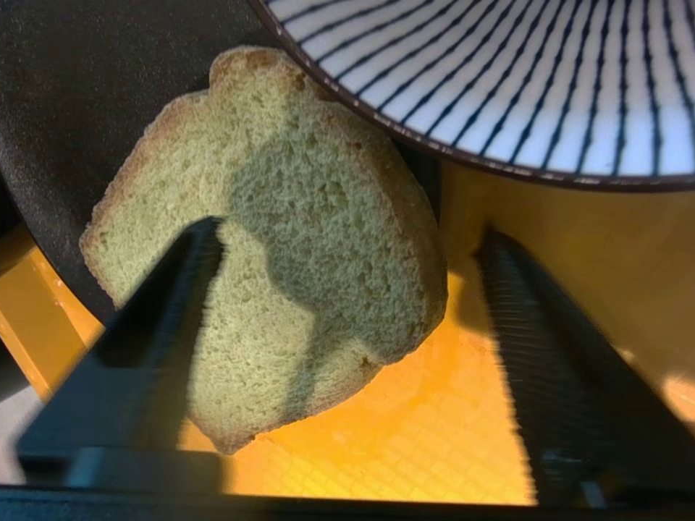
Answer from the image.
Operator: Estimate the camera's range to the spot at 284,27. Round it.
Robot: ~3 in
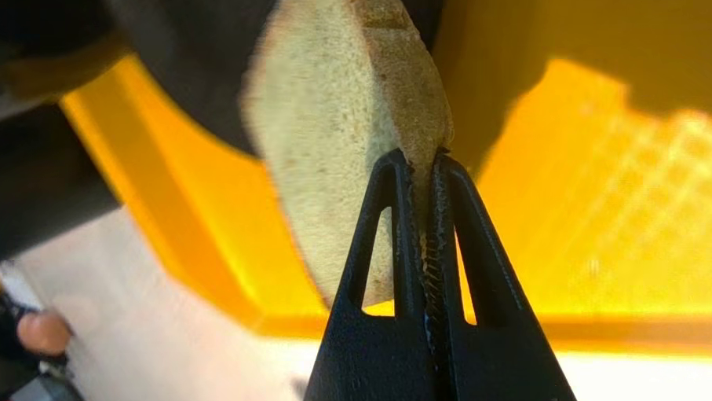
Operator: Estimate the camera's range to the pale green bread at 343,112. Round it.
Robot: ~6 in
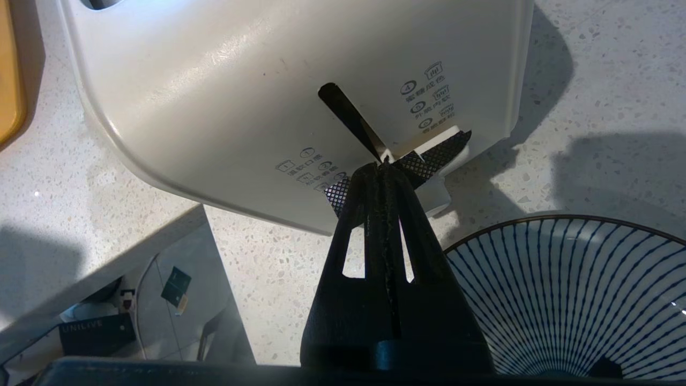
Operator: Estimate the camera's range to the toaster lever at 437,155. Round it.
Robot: ~5 in
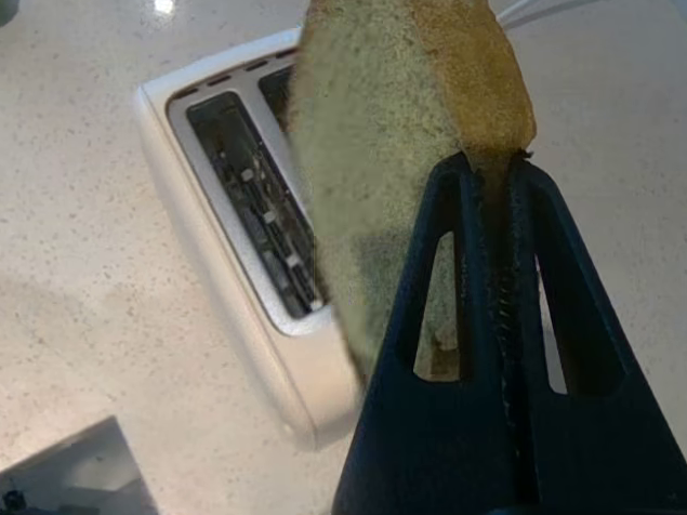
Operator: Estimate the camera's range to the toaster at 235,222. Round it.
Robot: ~15 in
